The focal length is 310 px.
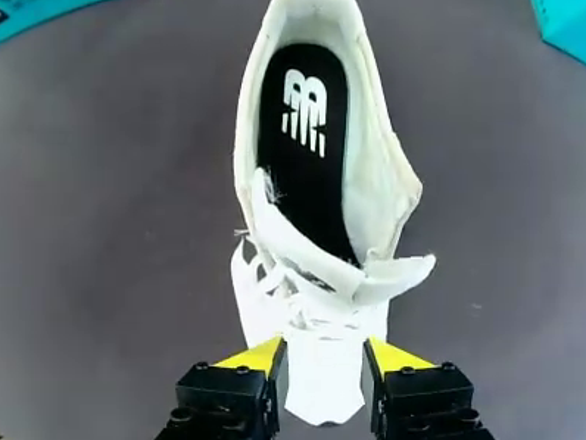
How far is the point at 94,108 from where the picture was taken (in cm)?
23.7

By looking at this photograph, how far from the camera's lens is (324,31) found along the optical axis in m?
0.155

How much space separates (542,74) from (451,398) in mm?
353

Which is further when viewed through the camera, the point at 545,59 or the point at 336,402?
the point at 545,59

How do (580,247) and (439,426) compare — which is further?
(580,247)

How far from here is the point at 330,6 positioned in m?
0.126

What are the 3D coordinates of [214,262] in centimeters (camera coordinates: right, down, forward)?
(-6.3, 3.4, 24.1)

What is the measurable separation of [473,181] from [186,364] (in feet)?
0.992

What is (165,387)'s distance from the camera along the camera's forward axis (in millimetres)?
247

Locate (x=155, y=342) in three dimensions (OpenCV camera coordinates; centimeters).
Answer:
(-12.6, 10.8, 24.5)

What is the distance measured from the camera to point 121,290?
0.243 meters

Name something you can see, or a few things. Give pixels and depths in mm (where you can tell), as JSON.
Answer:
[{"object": "shoe", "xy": [382, 165]}, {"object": "raised tongue", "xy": [323, 390], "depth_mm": 176}]

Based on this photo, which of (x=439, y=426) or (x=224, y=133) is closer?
(x=439, y=426)

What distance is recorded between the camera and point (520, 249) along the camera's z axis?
0.784ft

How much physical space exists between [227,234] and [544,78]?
365 millimetres

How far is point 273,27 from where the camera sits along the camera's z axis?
0.452 feet

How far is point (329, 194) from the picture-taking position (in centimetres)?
20.4

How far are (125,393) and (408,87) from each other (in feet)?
1.303
